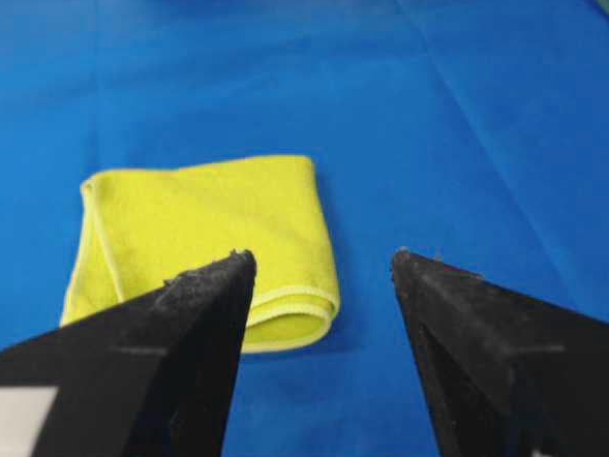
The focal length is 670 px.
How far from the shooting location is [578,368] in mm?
79

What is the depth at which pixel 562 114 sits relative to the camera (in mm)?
498

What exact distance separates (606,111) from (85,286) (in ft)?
1.268

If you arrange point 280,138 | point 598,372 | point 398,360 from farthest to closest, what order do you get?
point 280,138 → point 398,360 → point 598,372

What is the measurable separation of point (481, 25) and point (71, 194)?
0.373 metres

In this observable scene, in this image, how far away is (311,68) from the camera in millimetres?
559

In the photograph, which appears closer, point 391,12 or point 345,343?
point 345,343

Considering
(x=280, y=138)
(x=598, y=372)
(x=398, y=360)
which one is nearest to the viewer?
(x=598, y=372)

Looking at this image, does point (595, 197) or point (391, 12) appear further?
point (391, 12)

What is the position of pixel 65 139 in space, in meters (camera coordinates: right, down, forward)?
(-0.182, -0.068, 0.513)

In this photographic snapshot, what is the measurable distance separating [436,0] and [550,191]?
0.866 ft

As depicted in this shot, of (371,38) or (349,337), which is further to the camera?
(371,38)

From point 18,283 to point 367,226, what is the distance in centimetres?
22.0

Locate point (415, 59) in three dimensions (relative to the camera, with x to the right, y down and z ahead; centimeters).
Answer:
(9.2, -14.0, 56.0)

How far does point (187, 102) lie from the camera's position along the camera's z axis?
53.7cm

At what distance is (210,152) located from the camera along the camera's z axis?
19.35 inches

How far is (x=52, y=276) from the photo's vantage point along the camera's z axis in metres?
0.415

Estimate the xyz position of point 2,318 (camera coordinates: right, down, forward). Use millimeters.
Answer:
(-177, 53, 394)

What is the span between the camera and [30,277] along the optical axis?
41.6 centimetres

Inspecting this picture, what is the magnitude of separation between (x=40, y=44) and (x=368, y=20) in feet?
0.974

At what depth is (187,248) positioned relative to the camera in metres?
0.402

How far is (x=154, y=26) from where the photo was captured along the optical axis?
2.043 feet

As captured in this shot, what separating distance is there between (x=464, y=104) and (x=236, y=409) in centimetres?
29.8
